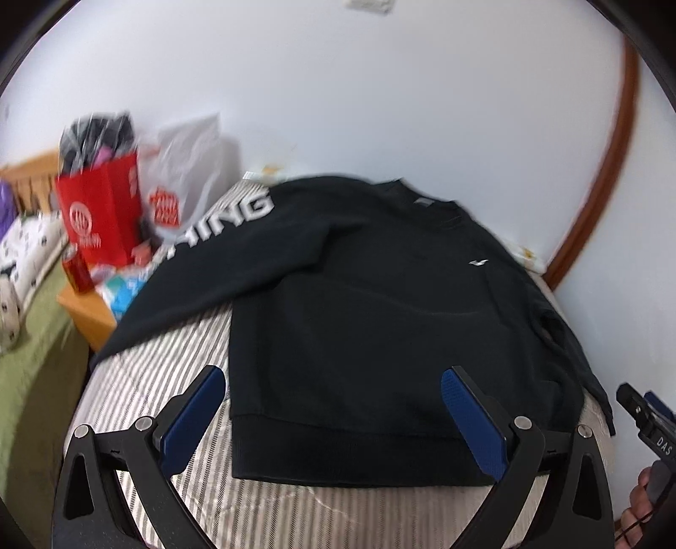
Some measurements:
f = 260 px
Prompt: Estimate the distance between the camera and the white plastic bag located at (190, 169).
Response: Approx. 452 mm.

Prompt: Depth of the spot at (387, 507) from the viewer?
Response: Approx. 165 mm.

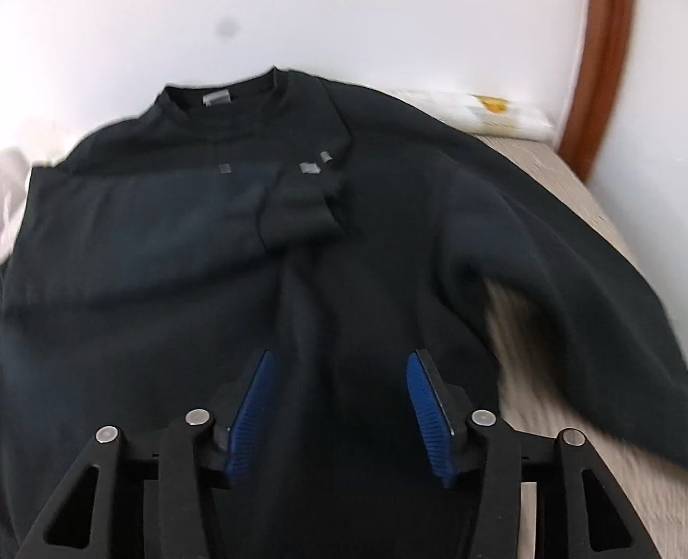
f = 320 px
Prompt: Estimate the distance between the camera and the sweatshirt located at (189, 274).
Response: Approx. 226 mm.

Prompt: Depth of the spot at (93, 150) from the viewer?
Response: Approx. 311 mm.

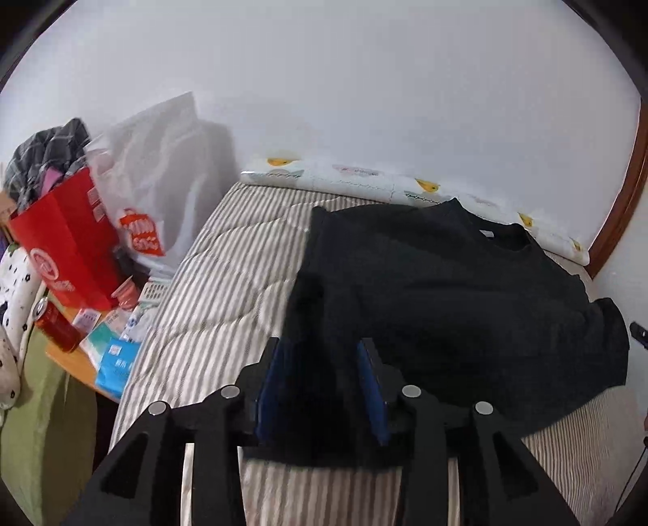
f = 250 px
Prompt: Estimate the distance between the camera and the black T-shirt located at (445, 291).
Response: Approx. 229 mm.

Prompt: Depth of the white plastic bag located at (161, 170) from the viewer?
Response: Approx. 291 mm.

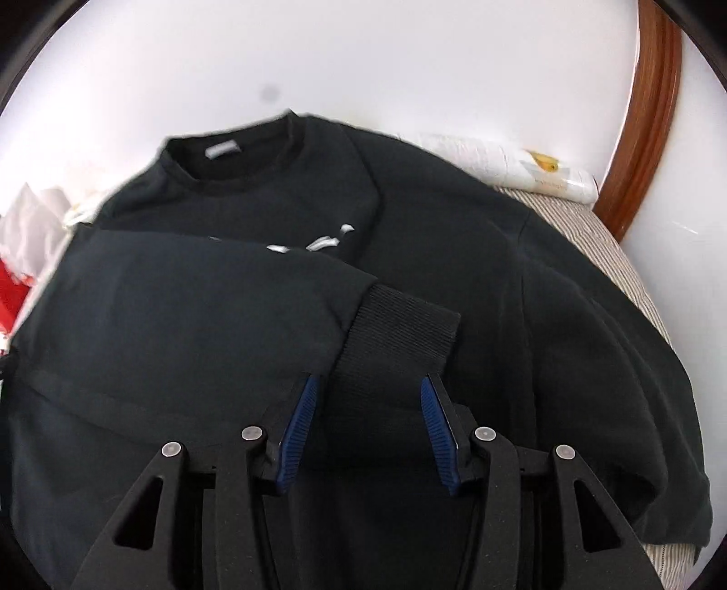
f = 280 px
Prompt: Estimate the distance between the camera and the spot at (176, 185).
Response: Approx. 211 mm.

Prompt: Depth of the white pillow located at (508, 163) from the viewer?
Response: Approx. 235 mm.

